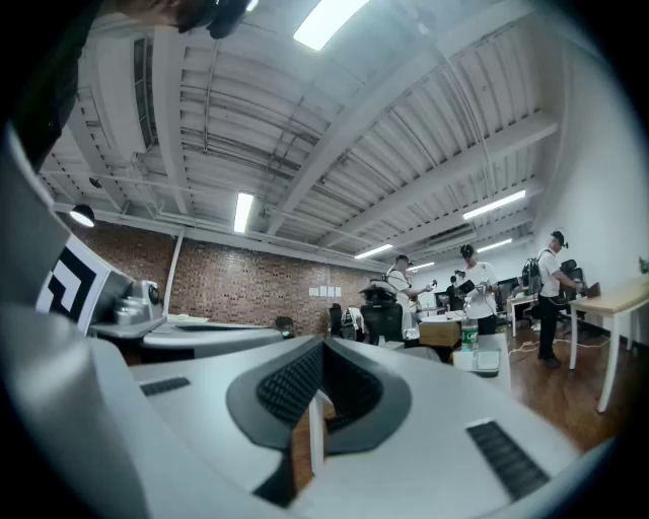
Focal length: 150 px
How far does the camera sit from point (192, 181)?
200.3 centimetres
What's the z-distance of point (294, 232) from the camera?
398.9 centimetres
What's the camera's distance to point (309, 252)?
431.2 centimetres
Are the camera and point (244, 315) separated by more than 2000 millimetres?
yes
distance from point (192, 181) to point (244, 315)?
284.9 centimetres
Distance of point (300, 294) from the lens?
391.8 centimetres
